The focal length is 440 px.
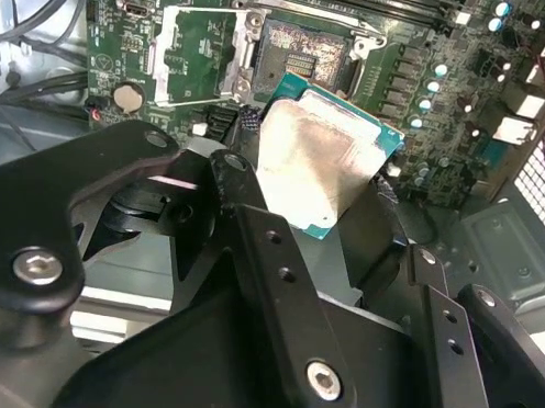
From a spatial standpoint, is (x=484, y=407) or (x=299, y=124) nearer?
(x=484, y=407)

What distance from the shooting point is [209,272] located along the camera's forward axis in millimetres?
95

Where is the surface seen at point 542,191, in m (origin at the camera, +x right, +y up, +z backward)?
(0.172, 0.008, -0.273)

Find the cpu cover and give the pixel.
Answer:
(166,55)

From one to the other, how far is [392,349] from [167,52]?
0.264 m

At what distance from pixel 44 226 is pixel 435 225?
31.4cm

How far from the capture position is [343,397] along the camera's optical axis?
61 mm

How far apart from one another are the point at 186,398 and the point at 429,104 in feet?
0.936

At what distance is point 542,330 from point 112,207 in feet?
0.760

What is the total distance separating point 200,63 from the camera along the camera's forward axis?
11.66 inches

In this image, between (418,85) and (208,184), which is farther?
(418,85)

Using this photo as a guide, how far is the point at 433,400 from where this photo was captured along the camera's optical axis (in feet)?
0.225

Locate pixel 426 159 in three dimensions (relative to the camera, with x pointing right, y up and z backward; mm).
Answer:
(120, 35, -336)

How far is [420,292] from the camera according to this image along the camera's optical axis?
97 millimetres

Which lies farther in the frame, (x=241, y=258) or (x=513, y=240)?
(x=513, y=240)

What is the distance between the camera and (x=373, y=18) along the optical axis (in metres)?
0.273

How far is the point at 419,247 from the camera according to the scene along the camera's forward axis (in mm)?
118

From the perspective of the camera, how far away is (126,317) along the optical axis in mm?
226
